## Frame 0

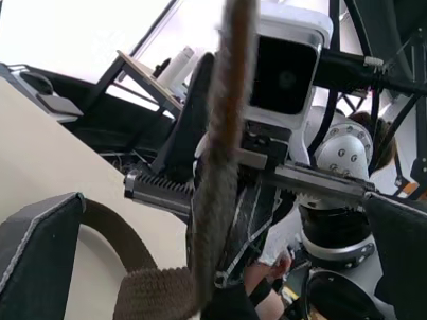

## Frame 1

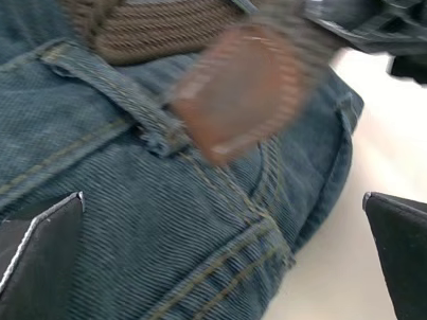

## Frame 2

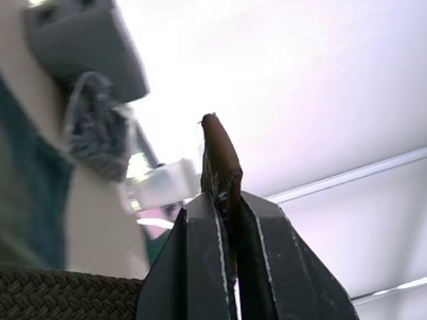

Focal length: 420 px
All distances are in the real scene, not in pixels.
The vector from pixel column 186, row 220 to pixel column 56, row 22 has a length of 50.5 centimetres.
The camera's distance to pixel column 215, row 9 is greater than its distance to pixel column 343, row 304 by 80.7 centimetres.
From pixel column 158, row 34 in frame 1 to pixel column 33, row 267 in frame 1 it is 15.2 centimetres.
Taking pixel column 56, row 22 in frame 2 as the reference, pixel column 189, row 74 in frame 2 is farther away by 47.3 centimetres.
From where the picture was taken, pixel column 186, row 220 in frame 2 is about 7.8 centimetres away.
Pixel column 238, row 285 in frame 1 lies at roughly 12.2 centimetres from the camera.
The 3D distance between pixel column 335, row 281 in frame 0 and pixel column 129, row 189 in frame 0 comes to 22.3 centimetres.
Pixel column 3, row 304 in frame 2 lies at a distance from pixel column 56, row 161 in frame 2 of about 40.1 centimetres.
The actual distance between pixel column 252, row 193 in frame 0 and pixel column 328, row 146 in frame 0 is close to 14.0 centimetres.
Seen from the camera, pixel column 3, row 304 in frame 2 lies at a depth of 8.2 centimetres.
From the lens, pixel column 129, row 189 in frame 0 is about 20.5 centimetres away.
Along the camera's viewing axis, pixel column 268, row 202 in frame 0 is 19.6 centimetres out.
